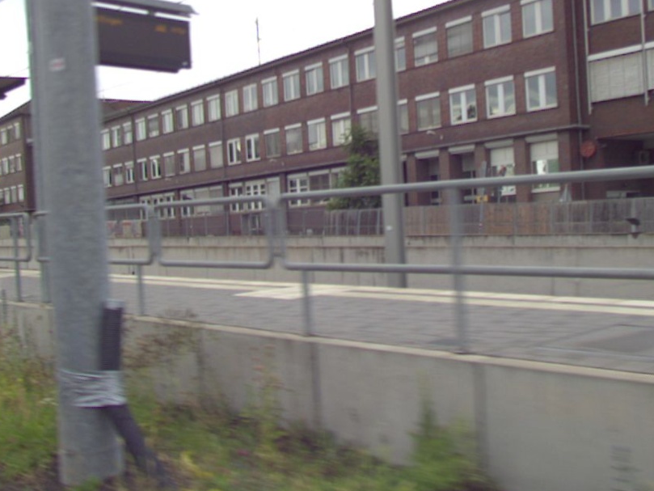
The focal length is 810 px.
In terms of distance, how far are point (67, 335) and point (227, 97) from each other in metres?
59.7

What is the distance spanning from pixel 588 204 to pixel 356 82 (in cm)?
2112

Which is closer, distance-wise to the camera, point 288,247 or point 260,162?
point 288,247

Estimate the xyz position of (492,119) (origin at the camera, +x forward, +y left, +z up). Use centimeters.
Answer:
(4517, -922, 686)

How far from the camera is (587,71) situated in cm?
4136

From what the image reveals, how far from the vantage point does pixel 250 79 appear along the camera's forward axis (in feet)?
206

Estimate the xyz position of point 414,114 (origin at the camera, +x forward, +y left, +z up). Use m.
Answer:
(49.86, -5.35, 7.87)

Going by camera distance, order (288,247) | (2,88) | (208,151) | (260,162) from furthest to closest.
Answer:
1. (208,151)
2. (260,162)
3. (2,88)
4. (288,247)

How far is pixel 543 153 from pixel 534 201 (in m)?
2.48

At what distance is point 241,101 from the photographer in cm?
6371

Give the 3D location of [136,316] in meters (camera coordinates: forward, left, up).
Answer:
(6.45, 1.54, -0.56)

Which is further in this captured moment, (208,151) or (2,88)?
(208,151)

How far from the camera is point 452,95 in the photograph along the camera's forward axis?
47.4m

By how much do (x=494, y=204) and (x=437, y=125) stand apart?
6020 mm

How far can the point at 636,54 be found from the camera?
39458mm

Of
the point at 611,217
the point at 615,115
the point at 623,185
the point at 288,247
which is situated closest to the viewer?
the point at 288,247

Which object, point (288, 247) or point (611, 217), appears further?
point (611, 217)

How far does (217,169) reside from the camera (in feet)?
220

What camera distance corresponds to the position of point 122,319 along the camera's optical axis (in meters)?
6.47

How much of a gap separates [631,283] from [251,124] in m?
50.0

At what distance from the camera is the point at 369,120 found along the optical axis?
173ft

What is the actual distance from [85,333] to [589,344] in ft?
12.7

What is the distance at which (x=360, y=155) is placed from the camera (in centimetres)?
5333
